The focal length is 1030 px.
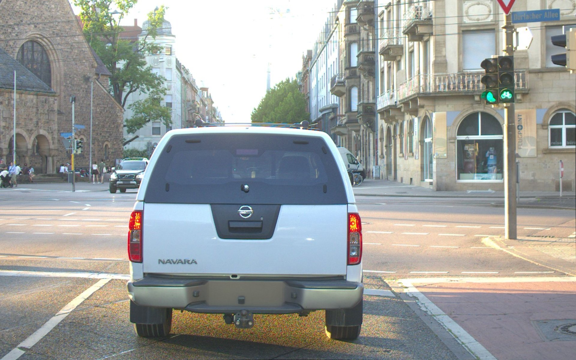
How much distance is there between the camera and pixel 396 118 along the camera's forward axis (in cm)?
6465

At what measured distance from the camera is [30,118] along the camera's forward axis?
2952 inches

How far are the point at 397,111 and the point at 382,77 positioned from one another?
13934 mm

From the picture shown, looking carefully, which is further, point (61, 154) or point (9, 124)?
point (61, 154)

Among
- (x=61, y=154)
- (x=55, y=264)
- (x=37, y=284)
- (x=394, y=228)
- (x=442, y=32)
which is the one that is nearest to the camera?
(x=37, y=284)

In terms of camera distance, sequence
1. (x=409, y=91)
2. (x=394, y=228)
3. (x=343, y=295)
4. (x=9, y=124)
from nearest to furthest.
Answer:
(x=343, y=295) → (x=394, y=228) → (x=409, y=91) → (x=9, y=124)

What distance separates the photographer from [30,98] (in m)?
74.9

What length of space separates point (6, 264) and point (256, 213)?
8.19 metres

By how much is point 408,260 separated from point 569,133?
130 ft

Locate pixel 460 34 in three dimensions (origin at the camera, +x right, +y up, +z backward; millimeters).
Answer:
(8328, 6712, -49098)

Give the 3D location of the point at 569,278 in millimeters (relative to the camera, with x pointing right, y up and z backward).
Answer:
(3390, -1212, -12290)

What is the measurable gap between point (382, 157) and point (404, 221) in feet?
175

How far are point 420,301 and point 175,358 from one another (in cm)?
386

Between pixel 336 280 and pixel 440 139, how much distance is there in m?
43.4

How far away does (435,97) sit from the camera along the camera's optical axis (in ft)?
162

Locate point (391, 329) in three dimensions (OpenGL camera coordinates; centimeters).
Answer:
(95, -136, -921)

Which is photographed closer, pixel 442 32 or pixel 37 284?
pixel 37 284

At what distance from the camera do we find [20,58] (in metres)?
77.4

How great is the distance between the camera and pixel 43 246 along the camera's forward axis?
56.8 feet

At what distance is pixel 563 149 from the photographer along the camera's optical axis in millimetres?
47142

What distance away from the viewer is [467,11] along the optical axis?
1926 inches

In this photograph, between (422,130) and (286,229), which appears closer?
(286,229)

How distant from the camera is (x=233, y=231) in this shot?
24.3 ft
